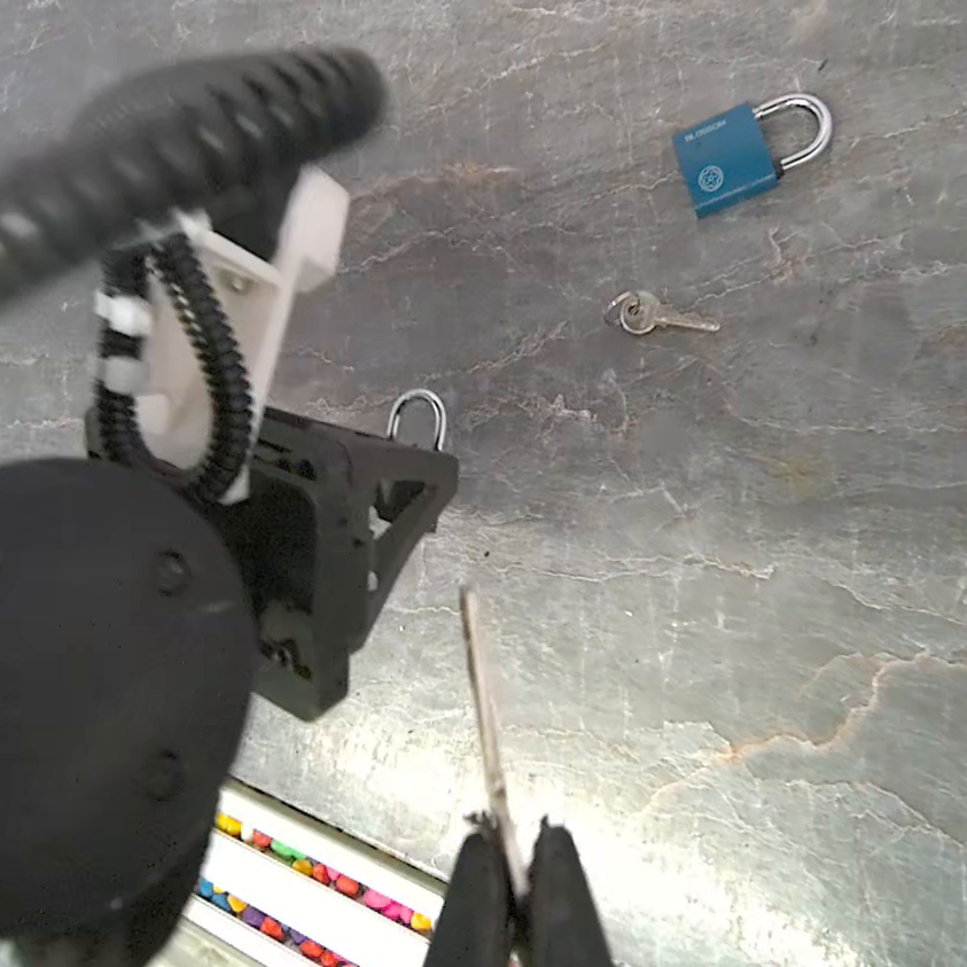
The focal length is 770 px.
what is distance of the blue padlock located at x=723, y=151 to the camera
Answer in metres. Its depth is about 0.326 m.
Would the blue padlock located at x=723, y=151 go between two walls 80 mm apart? yes
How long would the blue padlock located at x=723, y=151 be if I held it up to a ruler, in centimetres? Roughly 6.6 cm at its longest.
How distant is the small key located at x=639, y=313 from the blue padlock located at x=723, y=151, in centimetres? I get 7.1 cm.
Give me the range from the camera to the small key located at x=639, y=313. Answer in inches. 13.4 in.
